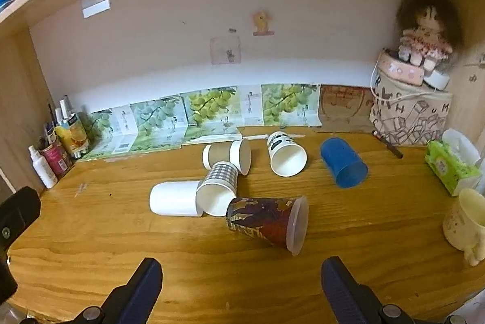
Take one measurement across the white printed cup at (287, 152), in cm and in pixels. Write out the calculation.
True size ≈ 7.2 cm
Edges: (269, 156), (305, 150)
Size in pixels = √((305 − 269)² + (156 − 150)²) = 36 px
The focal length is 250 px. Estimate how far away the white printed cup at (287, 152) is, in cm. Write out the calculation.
Depth = focal length × true size / size in pixels = 250 × 7.2 / 36 = 50.0 cm
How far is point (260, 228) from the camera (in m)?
0.36
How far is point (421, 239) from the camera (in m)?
0.36
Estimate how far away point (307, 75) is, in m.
0.57
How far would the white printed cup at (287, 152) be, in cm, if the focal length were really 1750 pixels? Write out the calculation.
Depth = focal length × true size / size in pixels = 1750 × 7.2 / 36 = 350.0 cm
